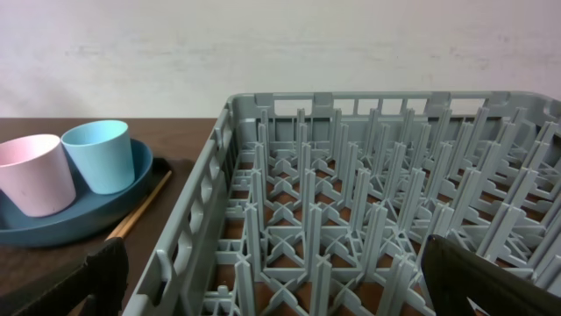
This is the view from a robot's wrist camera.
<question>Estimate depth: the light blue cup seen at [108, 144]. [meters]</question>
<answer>0.340 meters</answer>
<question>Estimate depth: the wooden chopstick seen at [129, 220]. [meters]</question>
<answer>0.335 meters</answer>
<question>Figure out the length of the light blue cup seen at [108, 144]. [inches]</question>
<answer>3.9 inches</answer>
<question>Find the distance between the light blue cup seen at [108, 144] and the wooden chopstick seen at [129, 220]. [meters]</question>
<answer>0.095 meters</answer>
